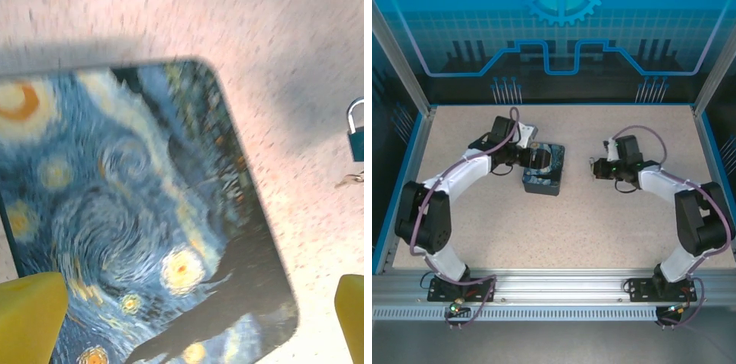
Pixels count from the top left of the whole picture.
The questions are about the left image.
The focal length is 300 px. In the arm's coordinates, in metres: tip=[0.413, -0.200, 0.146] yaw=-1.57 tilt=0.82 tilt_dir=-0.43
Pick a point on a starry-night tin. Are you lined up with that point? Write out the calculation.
Starry-night tin: at (127, 211)
Where the gripper would land if lowered straight down: (153, 278)
Offset right in the picture ≈ -0.014 m
Offset up in the picture ≈ 0.031 m
Picture right, in the arm's axes = (cos(yaw), sin(yaw)) = (cos(-1.57), sin(-1.57)) = (0.001, -1.000)
Picture up, in the arm's axes = (-sin(yaw), cos(yaw)) = (1.000, 0.001)
Move = offset right · picture right + offset up · picture up = -0.014 · (0.001, -1.000) + 0.031 · (1.000, 0.001) = (0.031, 0.014) m
Goal = tip + move = (0.413, -0.200) + (0.031, 0.014) = (0.444, -0.186) m
Distance to move = √(0.031² + 0.014²) = 0.034 m
Lined up (within 0.02 m)? 0.034 ≥ 0.02, so no
